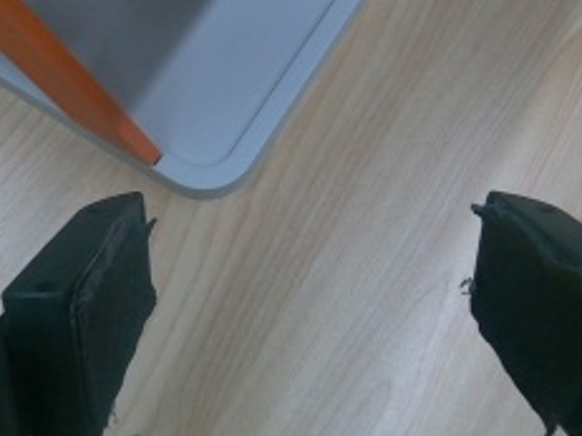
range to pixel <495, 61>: 25.5 cm
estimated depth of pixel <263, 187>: 22.5 cm
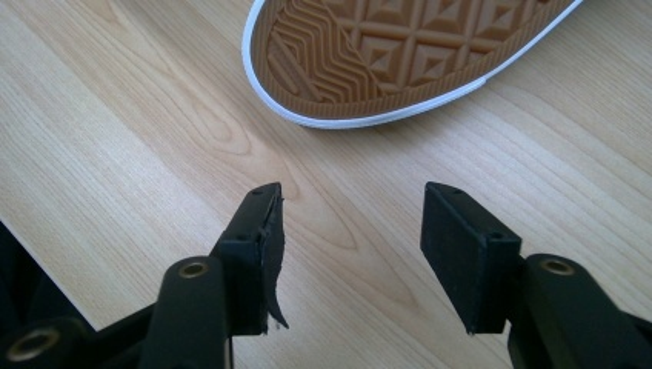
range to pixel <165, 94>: 19.0 cm
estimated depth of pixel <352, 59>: 14.6 cm
